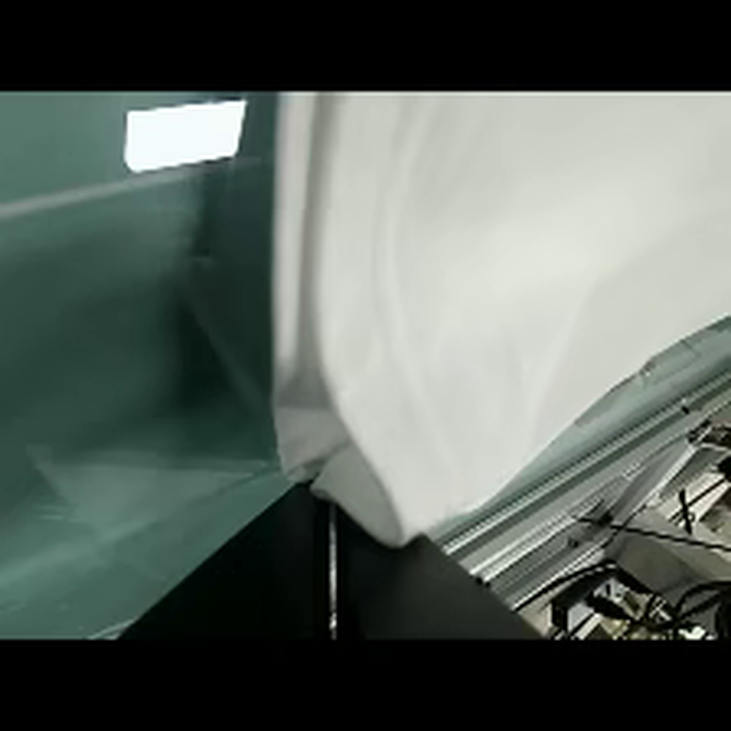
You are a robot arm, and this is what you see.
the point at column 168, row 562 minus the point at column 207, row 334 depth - 4.7 cm.
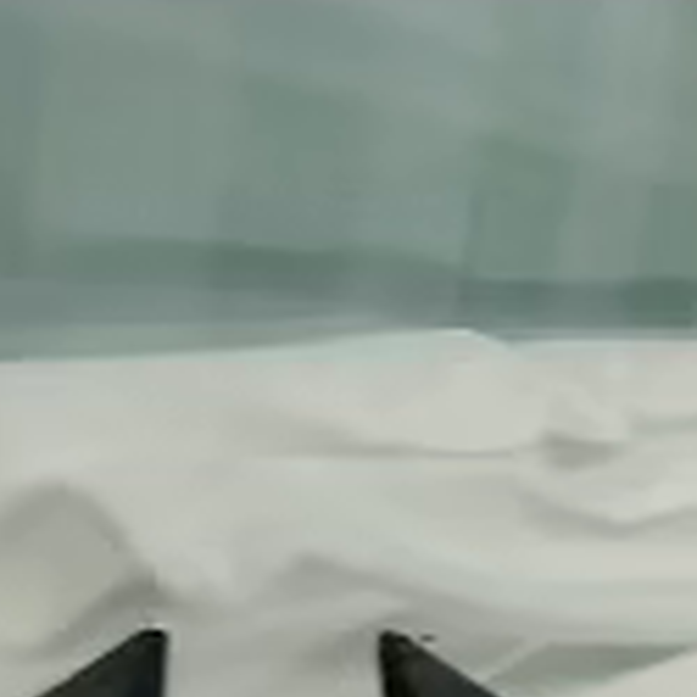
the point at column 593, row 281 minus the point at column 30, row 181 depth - 13.1 cm.
